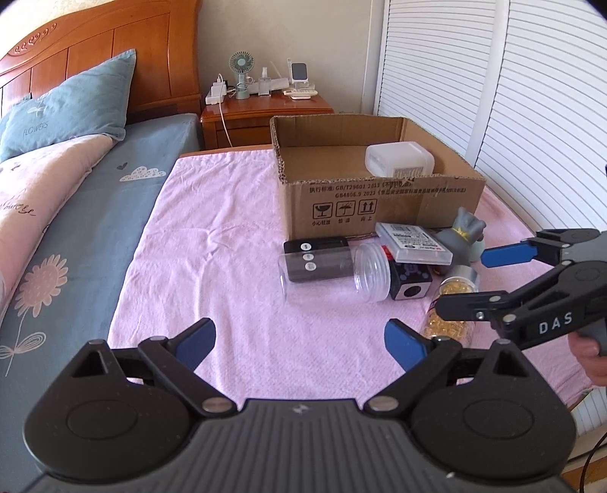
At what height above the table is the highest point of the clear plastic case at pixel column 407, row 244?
5.4 cm
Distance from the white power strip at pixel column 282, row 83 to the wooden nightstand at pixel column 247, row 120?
33.5 cm
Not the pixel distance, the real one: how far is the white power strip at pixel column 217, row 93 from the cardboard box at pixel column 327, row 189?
96.3 cm
